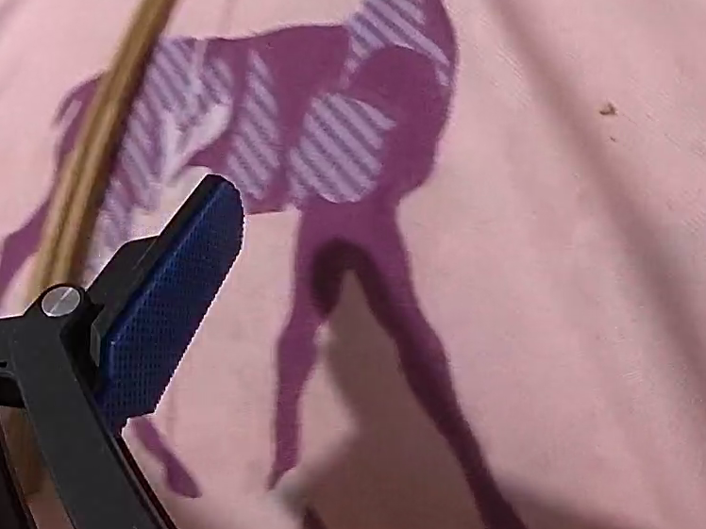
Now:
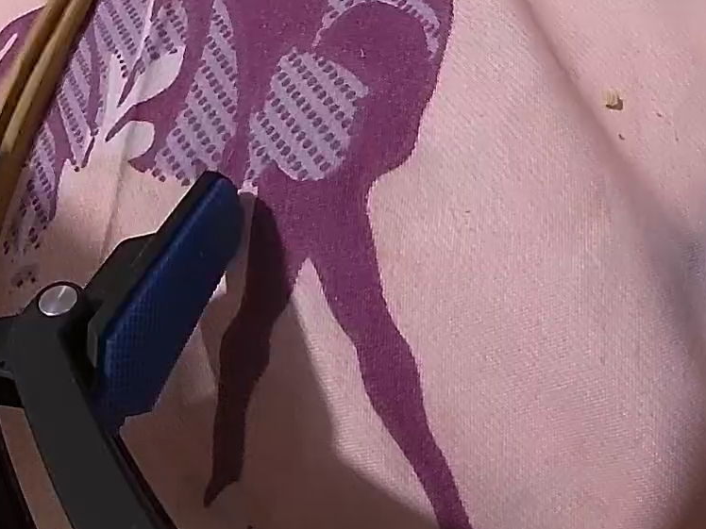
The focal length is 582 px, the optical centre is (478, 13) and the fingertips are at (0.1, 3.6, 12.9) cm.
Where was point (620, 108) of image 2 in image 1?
[614, 115]
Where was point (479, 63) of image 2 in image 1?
[484, 91]
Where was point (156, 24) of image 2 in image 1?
[202, 80]
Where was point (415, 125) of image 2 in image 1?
[433, 150]
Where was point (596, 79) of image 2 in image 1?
[591, 92]
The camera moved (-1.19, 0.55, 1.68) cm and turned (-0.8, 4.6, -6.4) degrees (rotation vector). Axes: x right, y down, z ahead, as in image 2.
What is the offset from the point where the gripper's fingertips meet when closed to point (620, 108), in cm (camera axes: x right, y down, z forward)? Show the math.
Match in image 1: (614, 115)
Lens distortion: small
Without the rotation = (614, 115) rotated by (0.8, -4.6, 6.4) degrees = (554, 117)
Parallax in x = 554 - 620 = -66 px
Pixels from centre = 554 - 478 = 76 px
Depth = (focal length · move right - pixels from centre · move ahead) / parallax = (582 · (-1.19) - 76 · 1.68) / (-66) = (-692.58 - 127.68) / (-66) = -820.26 / (-66) = 12.4 cm
Right of the camera = (x - centre x) · depth / focal length = (620 - 478) · 12.4 / 582 = 3.0 cm
Down from the camera = (y - centre y) · depth / focal length = (108 - 13) · 12.4 / 582 = 2.0 cm
From the fingertips = (right, down, depth) - fingertips = (3.0, 2.0, 12.4) - (0.1, 3.6, 12.9) = (2.9, -1.6, -0.5) cm
Between the fingers? maybe
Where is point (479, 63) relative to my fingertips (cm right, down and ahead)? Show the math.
Match in image 1: (484, 91)
Lens distortion: small
Without the rotation = (484, 91) rotated by (0.8, -4.6, 6.4) degrees = (429, 81)
Parallax in x = 429 - 479 = -50 px
Pixels from centre = 429 - 478 = -49 px
Depth = (focal length · move right - pixels from centre · move ahead) / parallax = (582 · (-1.19) - (-49) · 1.68) / (-50) = (-692.58 - (-82.32)) / (-50) = -610.26 / (-50) = 12.2 cm
Right of the camera = (x - centre x) · depth / focal length = (479 - 478) · 12.2 / 582 = 0.0 cm
Down from the camera = (y - centre y) · depth / focal length = (63 - 13) · 12.2 / 582 = 1.0 cm
From the fingertips = (right, down, depth) - fingertips = (0.0, 1.0, 12.2) - (0.1, 3.6, 12.9) = (-0.1, -2.6, -0.7) cm
Between the fingers? no
